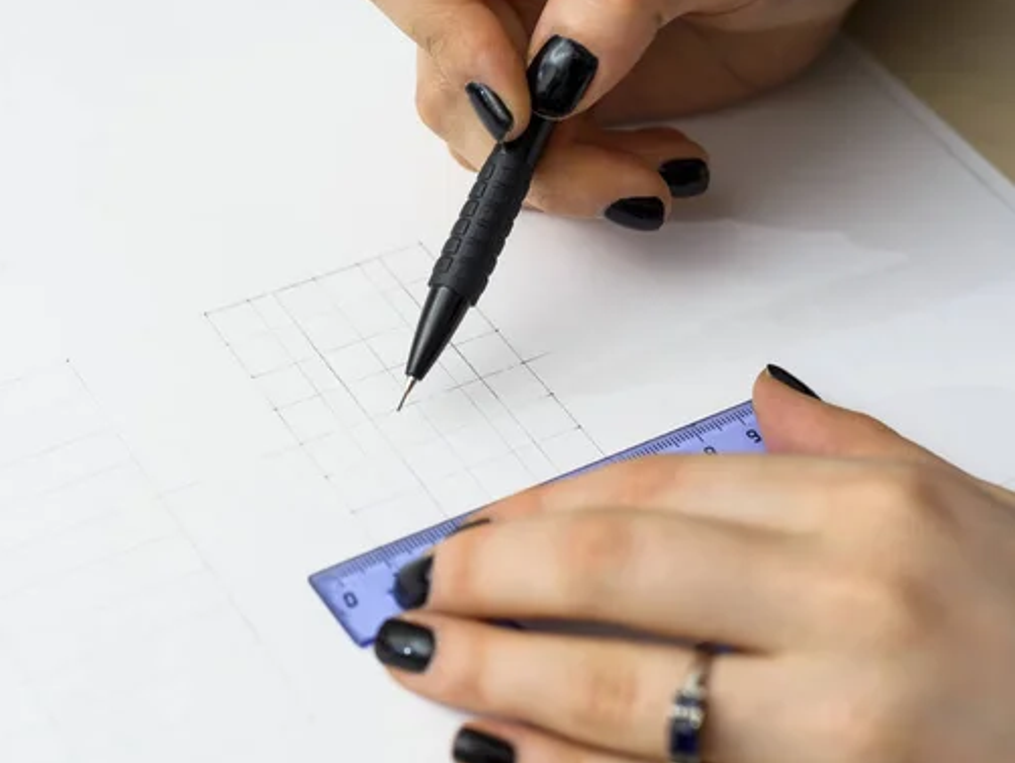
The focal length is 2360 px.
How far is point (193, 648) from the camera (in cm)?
41.3
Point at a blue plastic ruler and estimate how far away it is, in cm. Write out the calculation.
Location: (381, 563)
Edges: (324, 600), (753, 413)
Apparent span = √((753 - 324)² + (600 - 413)²) = 468 px
Actual span ≈ 8.4 cm
Distance from the camera = focal length · actual span / apparent span = 2360 · 8.4 / 468 = 42.4 cm
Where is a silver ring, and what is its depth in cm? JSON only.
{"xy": [690, 717], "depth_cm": 38.2}
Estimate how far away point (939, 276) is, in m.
0.50
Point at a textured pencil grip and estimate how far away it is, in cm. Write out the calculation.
Location: (488, 215)
Edges: (451, 288), (540, 122)
Apparent span = √((540 - 451)² + (288 - 122)²) = 188 px
Actual span ≈ 3.7 cm
Distance from the camera = focal length · actual span / apparent span = 2360 · 3.7 / 188 = 46.4 cm
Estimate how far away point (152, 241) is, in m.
0.49
